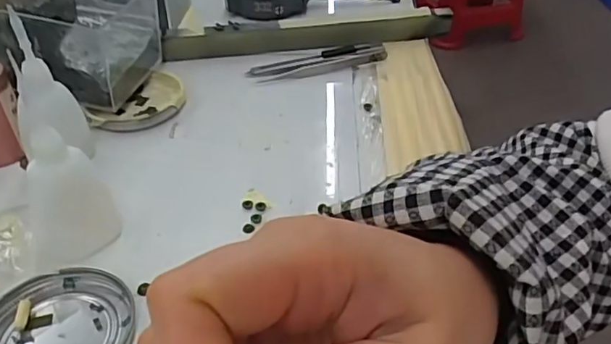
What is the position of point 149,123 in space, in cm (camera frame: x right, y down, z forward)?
(-12.1, -3.8, 43.8)

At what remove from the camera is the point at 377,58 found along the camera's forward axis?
510 millimetres

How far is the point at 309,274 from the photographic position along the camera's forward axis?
0.138 m

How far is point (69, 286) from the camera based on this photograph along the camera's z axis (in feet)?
1.058

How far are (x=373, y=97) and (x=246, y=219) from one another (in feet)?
0.557

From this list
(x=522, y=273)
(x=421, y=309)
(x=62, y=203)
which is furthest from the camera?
(x=62, y=203)

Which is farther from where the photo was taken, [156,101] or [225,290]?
[156,101]

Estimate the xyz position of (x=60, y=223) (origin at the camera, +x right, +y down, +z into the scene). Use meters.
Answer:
(-0.138, 0.029, 0.319)

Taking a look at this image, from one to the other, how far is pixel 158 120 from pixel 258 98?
88 mm

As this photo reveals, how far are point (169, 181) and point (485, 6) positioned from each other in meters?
2.074

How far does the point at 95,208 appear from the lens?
328 mm

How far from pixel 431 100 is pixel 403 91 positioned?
25 millimetres

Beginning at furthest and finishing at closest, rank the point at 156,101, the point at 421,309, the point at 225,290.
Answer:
the point at 156,101, the point at 421,309, the point at 225,290

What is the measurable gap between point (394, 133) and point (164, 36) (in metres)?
0.228

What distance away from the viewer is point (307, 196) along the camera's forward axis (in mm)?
377

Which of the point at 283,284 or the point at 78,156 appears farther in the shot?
the point at 78,156

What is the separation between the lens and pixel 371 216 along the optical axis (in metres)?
0.206

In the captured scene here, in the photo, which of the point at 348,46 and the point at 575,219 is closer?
the point at 575,219

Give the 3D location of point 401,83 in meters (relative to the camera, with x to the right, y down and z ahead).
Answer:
(0.082, -0.076, 0.473)

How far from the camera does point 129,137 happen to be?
16.93 inches

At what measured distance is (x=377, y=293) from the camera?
0.480ft

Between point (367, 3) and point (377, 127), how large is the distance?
0.235m

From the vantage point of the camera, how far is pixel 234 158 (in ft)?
1.360
